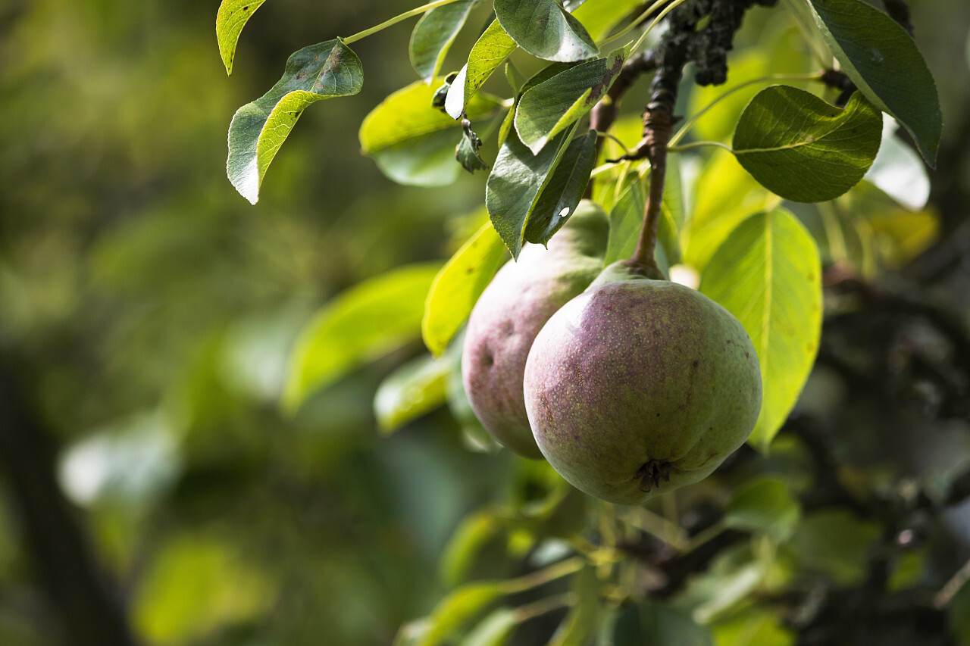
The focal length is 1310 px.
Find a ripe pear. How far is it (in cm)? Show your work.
Pixel: (524, 320)
Edges: (479, 419), (584, 200)
Apparent size = √((584 − 479)² + (419 − 200)²) = 243 px
Real size ≈ 6.3 cm
Distance from the camera = focal length × real size / apparent size = 1310 × 6.3 / 243 = 34.0 cm
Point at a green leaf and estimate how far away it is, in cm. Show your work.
Pixel: (771, 306)
Edges: (764, 213), (765, 449)
Apparent size = √((765 − 764)² + (449 − 213)²) = 236 px
Real size ≈ 7.0 cm
Distance from the camera = focal length × real size / apparent size = 1310 × 7.0 / 236 = 38.9 cm
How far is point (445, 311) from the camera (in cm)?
37.4
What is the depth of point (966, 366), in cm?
51.3
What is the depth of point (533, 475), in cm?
52.0
